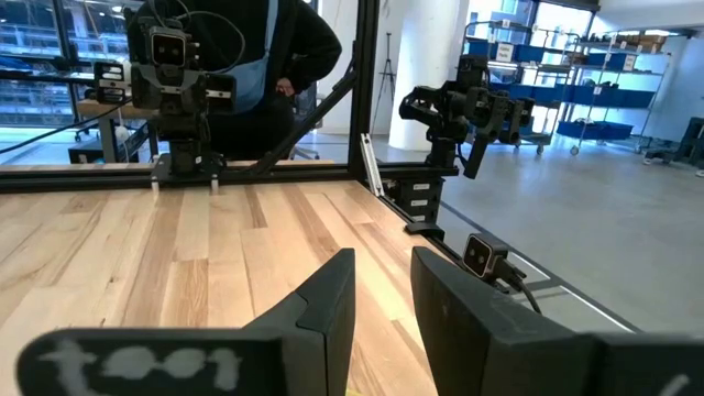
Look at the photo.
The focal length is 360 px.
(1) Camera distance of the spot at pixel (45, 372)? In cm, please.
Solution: From the viewpoint of this photo, the spot at pixel (45, 372) is 3.5 cm away.
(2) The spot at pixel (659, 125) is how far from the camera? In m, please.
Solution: The range from the camera to the spot at pixel (659, 125) is 4.956 m.
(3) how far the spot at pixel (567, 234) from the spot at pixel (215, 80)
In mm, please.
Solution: The segment joining the spot at pixel (567, 234) and the spot at pixel (215, 80) has a length of 2880 mm.
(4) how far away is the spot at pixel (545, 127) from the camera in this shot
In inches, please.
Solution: Along the camera's viewing axis, the spot at pixel (545, 127) is 209.0 in out.
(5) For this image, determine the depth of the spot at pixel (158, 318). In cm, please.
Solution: The camera sees the spot at pixel (158, 318) at a depth of 35.0 cm.
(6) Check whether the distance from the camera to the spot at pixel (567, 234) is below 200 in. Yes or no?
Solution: yes
